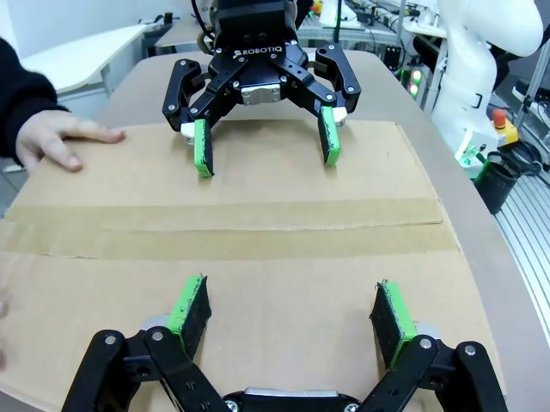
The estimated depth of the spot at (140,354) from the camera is 9.4 cm.
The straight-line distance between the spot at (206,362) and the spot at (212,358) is 0.3 cm.
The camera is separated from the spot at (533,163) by 62.0 cm.
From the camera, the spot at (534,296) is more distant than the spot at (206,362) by 26.1 cm.
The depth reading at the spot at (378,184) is 21.4 cm.
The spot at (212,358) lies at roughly 12.6 cm from the camera.
